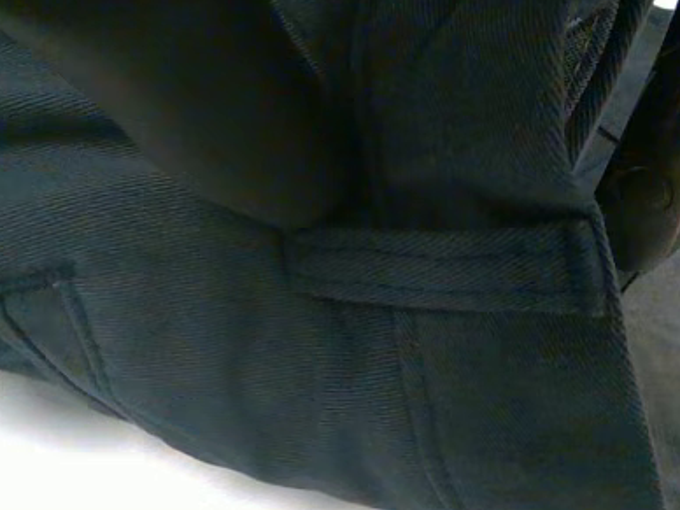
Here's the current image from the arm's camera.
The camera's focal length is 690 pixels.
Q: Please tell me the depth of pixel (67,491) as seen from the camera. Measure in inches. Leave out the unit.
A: 6.1
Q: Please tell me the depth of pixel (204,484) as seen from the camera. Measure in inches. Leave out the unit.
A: 6.1
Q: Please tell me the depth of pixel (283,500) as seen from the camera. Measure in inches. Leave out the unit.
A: 5.9
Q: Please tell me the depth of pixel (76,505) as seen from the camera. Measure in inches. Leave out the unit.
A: 6.0
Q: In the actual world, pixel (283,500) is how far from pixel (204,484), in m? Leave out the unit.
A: 0.018
